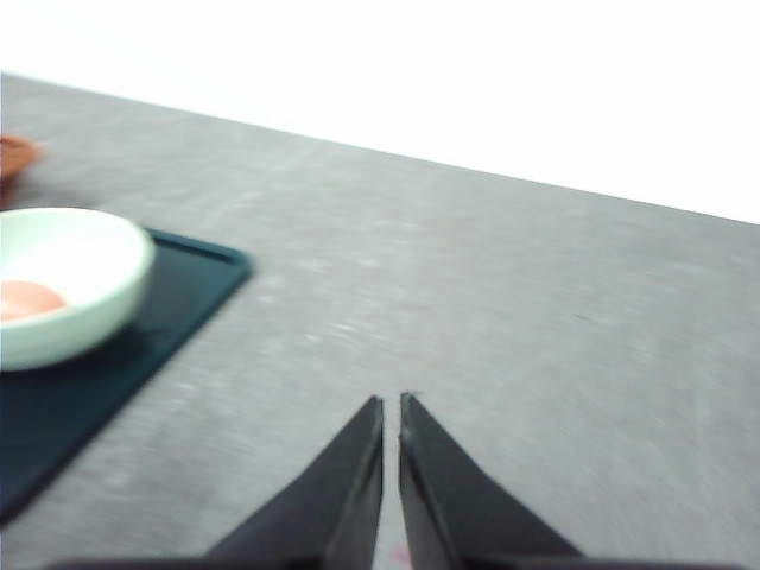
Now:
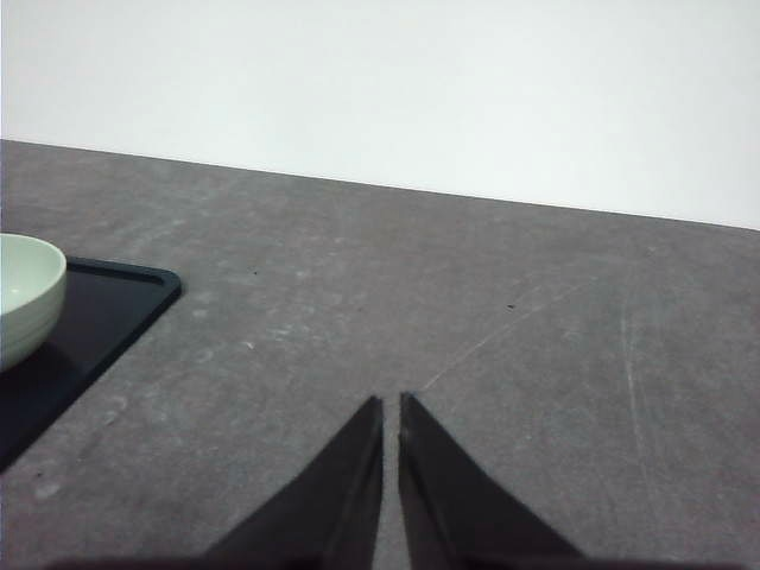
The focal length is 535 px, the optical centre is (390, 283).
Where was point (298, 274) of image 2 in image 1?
[365, 263]
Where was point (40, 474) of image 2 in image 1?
[111, 460]
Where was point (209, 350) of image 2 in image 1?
[273, 341]
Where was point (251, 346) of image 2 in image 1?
[314, 340]
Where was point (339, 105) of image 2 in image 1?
[417, 77]
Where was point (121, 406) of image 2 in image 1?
[188, 395]
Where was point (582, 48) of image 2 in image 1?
[690, 31]
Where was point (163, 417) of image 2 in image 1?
[227, 410]
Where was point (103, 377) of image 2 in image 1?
[174, 360]
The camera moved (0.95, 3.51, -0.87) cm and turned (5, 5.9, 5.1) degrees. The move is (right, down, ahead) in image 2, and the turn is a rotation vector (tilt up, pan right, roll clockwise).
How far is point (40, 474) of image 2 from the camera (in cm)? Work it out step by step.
Same point in image 1: (111, 460)
Lens distortion: small
With the camera's turn undone = (111, 460) rotated by (-5, -5.9, -5.1) degrees = (46, 556)
Shift in y = 556 - 474 = 82 px
Pixels from centre = 556 - 283 = 273 px
Depth = (focal length · move down - pixels from centre · move ahead) / shift = (535 · 3.51 - 273 · (-0.87)) / 82 = (1877.85 - (-237.51)) / 82 = 2115.36 / 82 = 25.8 cm
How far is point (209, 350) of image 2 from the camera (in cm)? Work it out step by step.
Same point in image 1: (273, 341)
Lens distortion: small
With the camera's turn undone = (273, 341) rotated by (-5, -5.9, -5.1) degrees = (220, 404)
Shift in y = 404 - 350 = 54 px
Pixels from centre = 404 - 283 = 121 px
Depth = (focal length · move down - pixels from centre · move ahead) / shift = (535 · 3.51 - 121 · (-0.87)) / 54 = (1877.85 - (-105.27)) / 54 = 1983.12 / 54 = 36.7 cm
